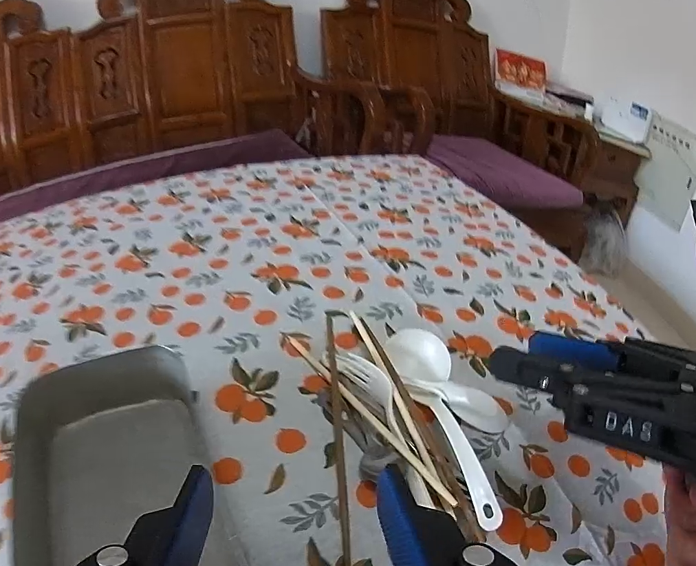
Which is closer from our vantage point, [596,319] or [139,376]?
[139,376]

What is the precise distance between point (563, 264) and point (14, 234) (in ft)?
2.694

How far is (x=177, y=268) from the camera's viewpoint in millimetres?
439

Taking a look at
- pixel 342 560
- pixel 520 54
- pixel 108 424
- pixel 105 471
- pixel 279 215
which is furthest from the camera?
pixel 520 54

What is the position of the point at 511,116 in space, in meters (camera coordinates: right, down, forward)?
(0.641, -0.673, 1.485)

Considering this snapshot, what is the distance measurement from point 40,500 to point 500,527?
0.302m

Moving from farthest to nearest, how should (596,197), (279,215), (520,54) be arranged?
(520,54), (596,197), (279,215)

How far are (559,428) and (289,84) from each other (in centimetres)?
129.9

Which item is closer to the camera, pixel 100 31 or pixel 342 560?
pixel 342 560

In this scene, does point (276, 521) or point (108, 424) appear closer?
point (276, 521)

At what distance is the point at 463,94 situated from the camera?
1522 millimetres

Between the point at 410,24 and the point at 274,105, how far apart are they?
614 millimetres

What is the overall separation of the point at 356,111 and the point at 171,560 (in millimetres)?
991

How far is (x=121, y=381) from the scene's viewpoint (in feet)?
0.864

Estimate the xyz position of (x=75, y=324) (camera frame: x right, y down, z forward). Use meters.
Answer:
(-0.265, 0.030, 0.351)

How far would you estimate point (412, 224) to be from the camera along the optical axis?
576mm

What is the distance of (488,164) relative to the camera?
122.0 centimetres

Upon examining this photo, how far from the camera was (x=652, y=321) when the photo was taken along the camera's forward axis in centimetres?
141.6

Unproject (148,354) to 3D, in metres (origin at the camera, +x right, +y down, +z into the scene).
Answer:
(-0.135, 0.045, 0.261)

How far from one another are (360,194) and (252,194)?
0.163 m

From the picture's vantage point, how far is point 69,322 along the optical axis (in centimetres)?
35.4

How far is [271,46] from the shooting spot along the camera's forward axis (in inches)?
48.22

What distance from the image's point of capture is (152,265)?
443mm
